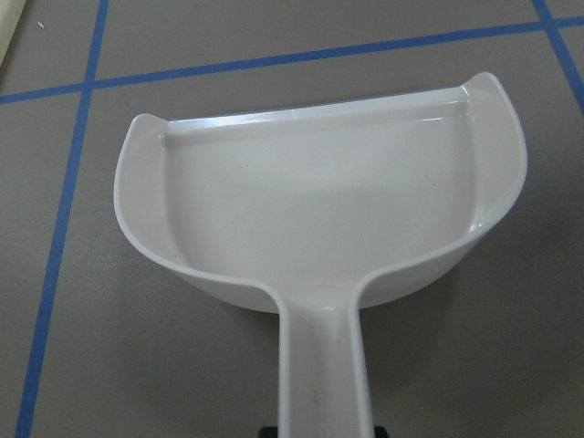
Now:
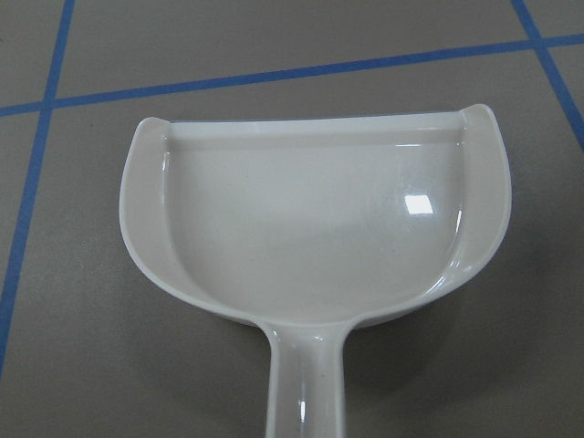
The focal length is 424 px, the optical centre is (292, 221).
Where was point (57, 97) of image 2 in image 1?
[96, 78]
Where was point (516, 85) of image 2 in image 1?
[526, 64]
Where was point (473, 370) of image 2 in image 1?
[475, 322]
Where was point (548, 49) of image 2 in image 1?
[559, 30]
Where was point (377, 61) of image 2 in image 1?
[393, 43]
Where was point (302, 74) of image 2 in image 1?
[322, 55]
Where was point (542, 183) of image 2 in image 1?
[547, 155]
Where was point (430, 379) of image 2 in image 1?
[435, 330]
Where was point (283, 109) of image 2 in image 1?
[303, 87]
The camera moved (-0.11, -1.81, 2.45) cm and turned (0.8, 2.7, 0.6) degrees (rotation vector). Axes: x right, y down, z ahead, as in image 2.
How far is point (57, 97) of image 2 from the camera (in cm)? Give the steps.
Same point in image 1: (96, 78)
Lens distortion: small
With the camera's turn undone = (96, 78) rotated by (-0.8, -2.7, -0.6) degrees = (71, 84)
Disparity in x = 71 - 57 = 14 px
Pixels from centre = 71 - 292 = -221 px
Depth = (focal length · move right - pixels from centre · move ahead) / disparity = (424 · (-0.11) - (-221) · 2.45) / 14 = (-46.64 - (-541.45)) / 14 = 494.81 / 14 = 35.3 cm
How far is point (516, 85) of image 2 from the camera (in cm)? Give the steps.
Same point in image 1: (526, 64)
Lens distortion: small
With the camera's turn undone = (526, 64) rotated by (-0.8, -2.7, -0.6) degrees = (498, 72)
Disparity in x = 498 - 516 = -18 px
Pixels from centre = 498 - 292 = 206 px
Depth = (focal length · move right - pixels from centre · move ahead) / disparity = (424 · (-0.11) - 206 · 2.45) / (-18) = (-46.64 - 504.7) / (-18) = -551.34 / (-18) = 30.6 cm
